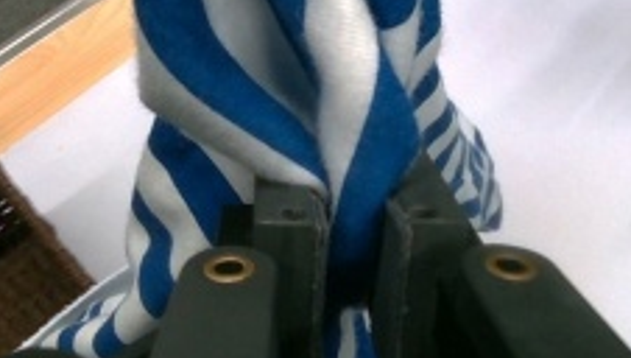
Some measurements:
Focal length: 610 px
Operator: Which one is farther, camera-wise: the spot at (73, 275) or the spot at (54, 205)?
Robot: The spot at (54, 205)
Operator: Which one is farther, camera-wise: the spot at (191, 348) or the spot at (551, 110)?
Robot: The spot at (551, 110)
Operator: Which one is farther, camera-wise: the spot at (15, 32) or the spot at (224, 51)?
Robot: The spot at (15, 32)
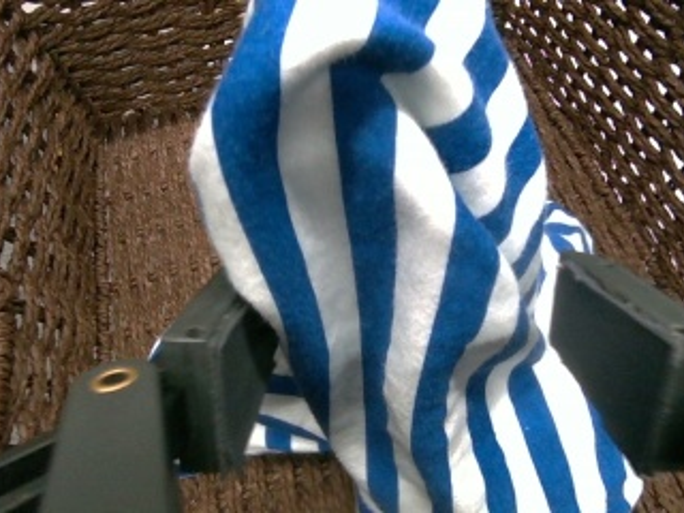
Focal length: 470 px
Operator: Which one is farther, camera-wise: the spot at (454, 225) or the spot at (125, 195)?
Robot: The spot at (125, 195)
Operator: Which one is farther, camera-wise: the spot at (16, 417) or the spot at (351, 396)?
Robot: The spot at (16, 417)
